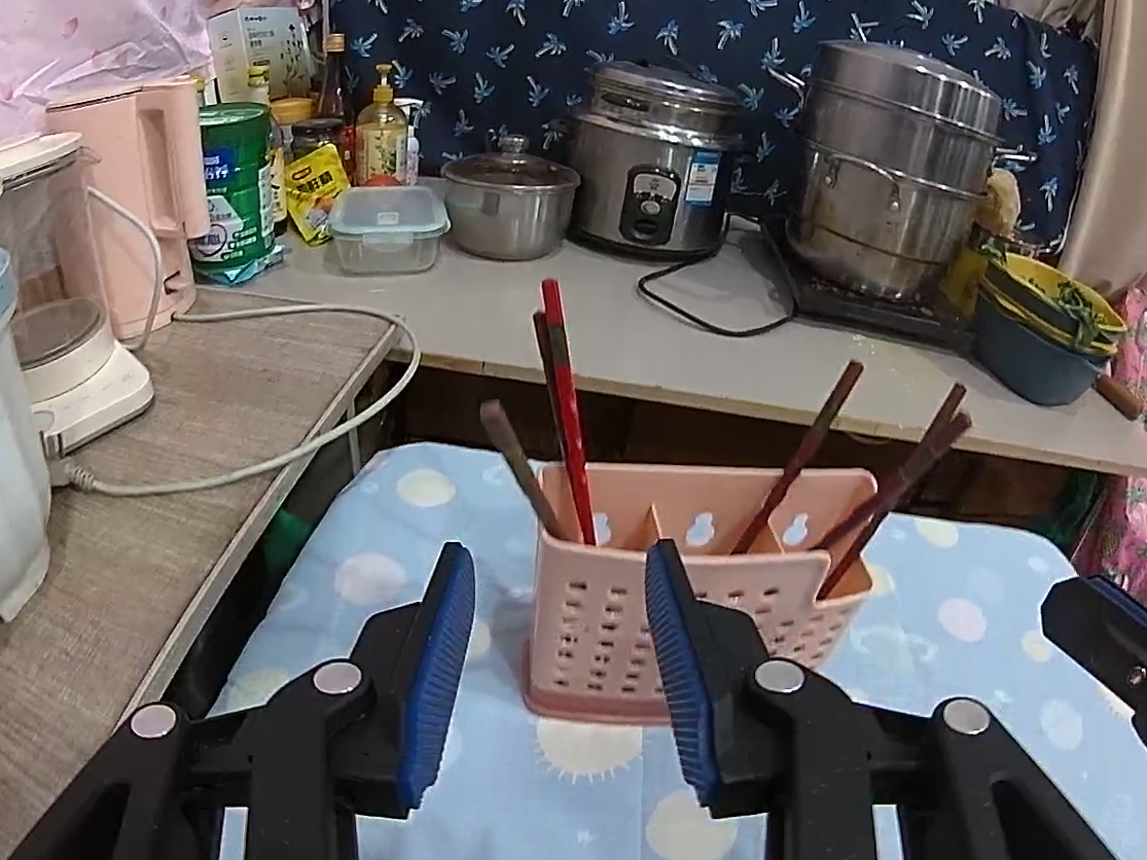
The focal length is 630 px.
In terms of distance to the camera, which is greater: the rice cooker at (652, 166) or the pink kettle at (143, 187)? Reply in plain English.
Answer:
Checking the rice cooker at (652, 166) against the pink kettle at (143, 187), the farther from the camera turns out to be the rice cooker.
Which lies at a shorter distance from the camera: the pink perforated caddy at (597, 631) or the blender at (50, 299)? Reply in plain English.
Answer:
Of the pink perforated caddy at (597, 631) and the blender at (50, 299), the camera is closer to the pink perforated caddy.
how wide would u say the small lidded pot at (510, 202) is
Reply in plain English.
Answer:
From the image, the width of the small lidded pot at (510, 202) is estimated at 17.6cm.
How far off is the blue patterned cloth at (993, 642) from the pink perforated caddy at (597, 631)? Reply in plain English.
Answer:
Straight-line distance, the pink perforated caddy at (597, 631) to the blue patterned cloth at (993, 642): 34.7cm.
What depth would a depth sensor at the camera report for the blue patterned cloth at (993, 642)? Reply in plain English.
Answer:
The distance from the camera to the blue patterned cloth at (993, 642) is 38.6cm.
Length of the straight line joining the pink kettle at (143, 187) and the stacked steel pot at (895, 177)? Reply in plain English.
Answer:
Straight-line distance, the pink kettle at (143, 187) to the stacked steel pot at (895, 177): 81.6cm.
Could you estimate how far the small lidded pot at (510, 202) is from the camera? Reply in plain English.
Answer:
The small lidded pot at (510, 202) sits 78.6cm from the camera.
